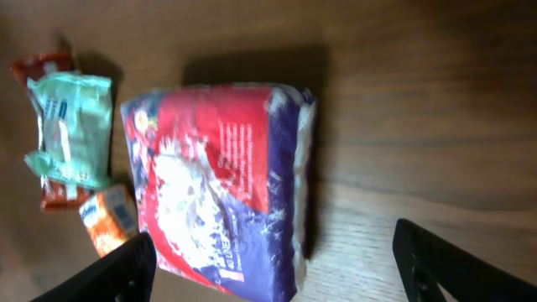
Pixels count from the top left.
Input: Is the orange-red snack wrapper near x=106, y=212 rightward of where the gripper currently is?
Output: No.
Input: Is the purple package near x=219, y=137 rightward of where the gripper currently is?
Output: No.
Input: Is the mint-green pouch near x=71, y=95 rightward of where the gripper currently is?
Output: No.
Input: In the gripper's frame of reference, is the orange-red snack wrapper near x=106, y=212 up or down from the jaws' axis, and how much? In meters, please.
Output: Down by 0.090 meters.
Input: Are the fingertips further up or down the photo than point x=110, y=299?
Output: Up.
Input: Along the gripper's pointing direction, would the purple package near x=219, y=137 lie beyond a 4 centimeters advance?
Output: Yes.
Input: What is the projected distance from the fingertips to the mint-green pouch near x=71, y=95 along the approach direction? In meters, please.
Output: 0.165 meters.
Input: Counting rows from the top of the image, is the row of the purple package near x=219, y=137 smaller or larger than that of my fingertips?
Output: Smaller.
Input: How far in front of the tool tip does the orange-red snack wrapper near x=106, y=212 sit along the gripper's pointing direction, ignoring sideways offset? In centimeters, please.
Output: 13.7 centimeters.
